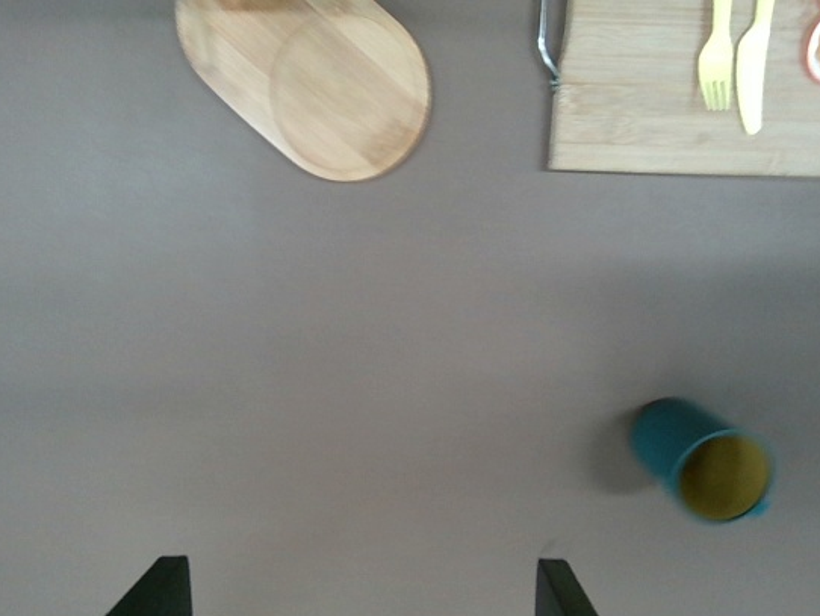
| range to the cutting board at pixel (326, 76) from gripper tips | 17.2 inches. |
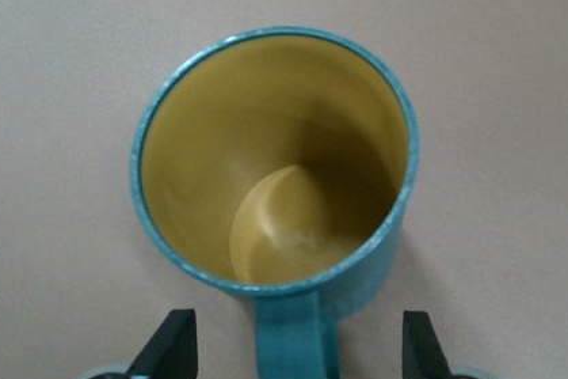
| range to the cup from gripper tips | 3.7 inches. |
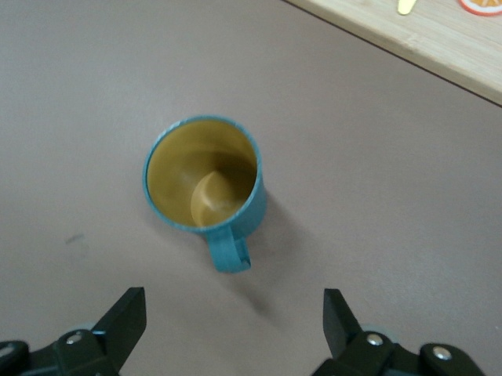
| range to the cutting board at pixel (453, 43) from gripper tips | 13.0 inches. |
